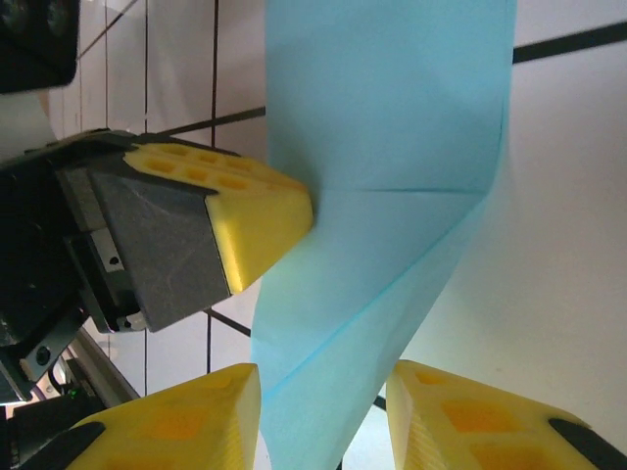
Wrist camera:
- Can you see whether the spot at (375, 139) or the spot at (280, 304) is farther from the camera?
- Probably the spot at (280, 304).
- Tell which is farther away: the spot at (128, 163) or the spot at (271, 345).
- The spot at (271, 345), I'd say.
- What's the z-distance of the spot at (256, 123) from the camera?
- Roughly 17.0cm from the viewpoint.
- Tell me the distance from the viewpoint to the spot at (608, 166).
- It's roughly 7.8cm from the lens.
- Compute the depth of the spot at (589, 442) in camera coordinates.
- The depth is 5.6cm.
